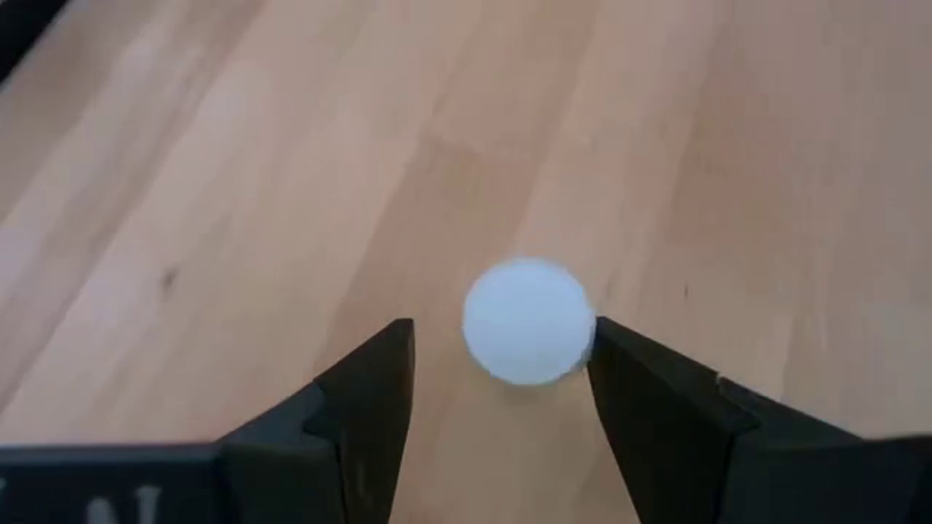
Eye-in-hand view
Question: Left/right offset of the white cap with respect to the end effector?
Answer: right by 0.002 m

Question: Up or down in my own frame, to aim at the white cap?
Answer: up

Question: I'd like the distance from the camera to the white cap.
Answer: 0.090 m

